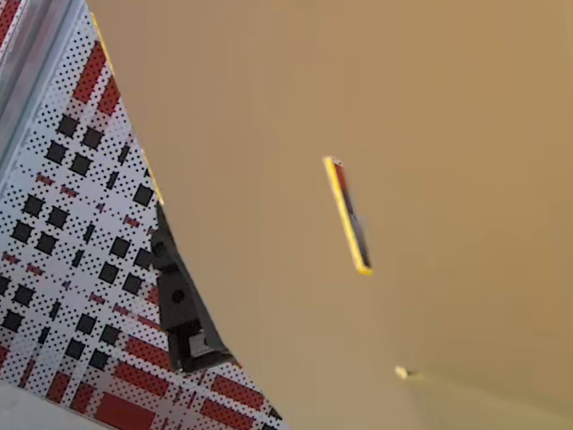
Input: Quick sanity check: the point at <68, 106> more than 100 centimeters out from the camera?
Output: No
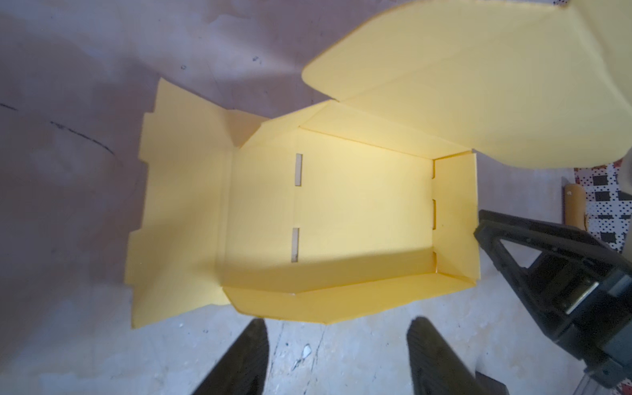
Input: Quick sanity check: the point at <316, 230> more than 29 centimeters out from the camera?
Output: No
